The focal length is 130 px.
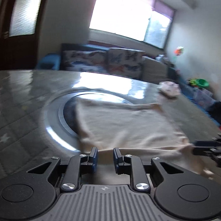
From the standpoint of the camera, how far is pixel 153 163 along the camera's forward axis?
0.086 m

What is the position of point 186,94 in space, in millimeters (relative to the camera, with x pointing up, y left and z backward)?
(340, -1465, -2117)

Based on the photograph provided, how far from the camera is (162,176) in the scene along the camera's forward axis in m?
0.064

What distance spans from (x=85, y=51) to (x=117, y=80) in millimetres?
1409

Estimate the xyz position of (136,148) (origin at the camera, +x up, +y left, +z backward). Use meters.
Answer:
(-0.066, -0.046, -0.210)

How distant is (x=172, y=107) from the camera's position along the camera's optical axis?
1.604 ft

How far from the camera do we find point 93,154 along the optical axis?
115mm

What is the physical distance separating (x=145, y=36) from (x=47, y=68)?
2.617m

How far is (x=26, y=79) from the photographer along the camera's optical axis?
15.71 inches

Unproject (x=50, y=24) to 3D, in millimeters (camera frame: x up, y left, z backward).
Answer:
(1332, 886, -1423)

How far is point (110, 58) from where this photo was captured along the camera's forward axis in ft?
5.979

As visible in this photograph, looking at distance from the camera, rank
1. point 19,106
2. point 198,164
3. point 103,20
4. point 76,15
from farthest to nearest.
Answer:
1. point 103,20
2. point 76,15
3. point 19,106
4. point 198,164

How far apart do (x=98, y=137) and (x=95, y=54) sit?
1.733 m

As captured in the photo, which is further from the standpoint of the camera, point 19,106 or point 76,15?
point 76,15

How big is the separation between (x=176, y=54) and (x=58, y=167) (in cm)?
297.7

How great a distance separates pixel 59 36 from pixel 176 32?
2759mm

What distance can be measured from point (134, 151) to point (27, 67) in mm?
2267

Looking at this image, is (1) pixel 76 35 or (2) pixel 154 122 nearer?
(2) pixel 154 122

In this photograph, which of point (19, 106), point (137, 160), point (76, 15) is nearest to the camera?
point (137, 160)

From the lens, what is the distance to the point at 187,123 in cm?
40.6

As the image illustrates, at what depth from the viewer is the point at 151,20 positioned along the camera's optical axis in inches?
96.49

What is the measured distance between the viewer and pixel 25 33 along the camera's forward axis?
153.7 cm

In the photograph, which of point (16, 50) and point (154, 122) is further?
point (16, 50)
